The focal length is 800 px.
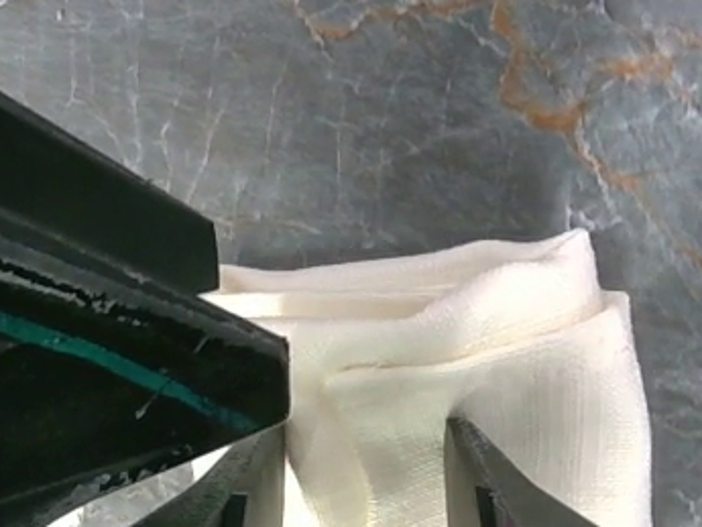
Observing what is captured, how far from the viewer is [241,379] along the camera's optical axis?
0.10m

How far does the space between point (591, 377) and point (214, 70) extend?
102 millimetres

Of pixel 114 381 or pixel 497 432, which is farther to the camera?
pixel 497 432

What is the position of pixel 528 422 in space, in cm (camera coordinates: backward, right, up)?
(-14.0, 3.2, -2.8)

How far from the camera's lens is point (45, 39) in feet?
0.65

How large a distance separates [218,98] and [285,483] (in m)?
0.08

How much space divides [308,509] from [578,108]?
90 millimetres

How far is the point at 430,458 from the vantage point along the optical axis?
0.14m

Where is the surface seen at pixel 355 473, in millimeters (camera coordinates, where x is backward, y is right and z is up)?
(-147, 1, -39)

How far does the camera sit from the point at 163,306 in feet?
0.30

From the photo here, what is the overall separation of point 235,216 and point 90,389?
0.306ft

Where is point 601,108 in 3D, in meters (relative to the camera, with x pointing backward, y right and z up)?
(-0.142, 0.044, 0.027)

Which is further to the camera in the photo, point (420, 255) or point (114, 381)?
point (420, 255)

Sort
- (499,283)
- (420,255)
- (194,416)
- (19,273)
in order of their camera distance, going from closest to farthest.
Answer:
(19,273), (194,416), (499,283), (420,255)

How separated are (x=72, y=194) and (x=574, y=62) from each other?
0.289ft

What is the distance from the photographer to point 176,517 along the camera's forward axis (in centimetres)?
9.8

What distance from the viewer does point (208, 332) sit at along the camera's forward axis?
9.5 centimetres

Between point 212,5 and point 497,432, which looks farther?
point 212,5

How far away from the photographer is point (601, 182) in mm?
144

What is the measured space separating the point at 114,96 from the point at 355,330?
0.09 meters

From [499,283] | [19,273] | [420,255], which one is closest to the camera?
[19,273]

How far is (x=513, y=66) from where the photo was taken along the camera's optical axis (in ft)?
0.49

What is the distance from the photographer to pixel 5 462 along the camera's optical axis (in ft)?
0.29
